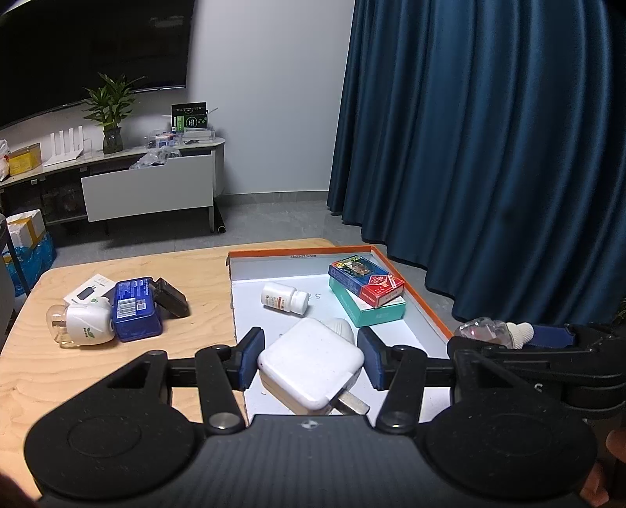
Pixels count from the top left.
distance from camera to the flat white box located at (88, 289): 300 millimeters.
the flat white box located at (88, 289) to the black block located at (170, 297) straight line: 128 millimeters.
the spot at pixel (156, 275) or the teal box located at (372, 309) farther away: The spot at pixel (156, 275).
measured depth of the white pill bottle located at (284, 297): 332 millimeters.
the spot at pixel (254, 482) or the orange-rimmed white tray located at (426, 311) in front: The spot at pixel (254, 482).
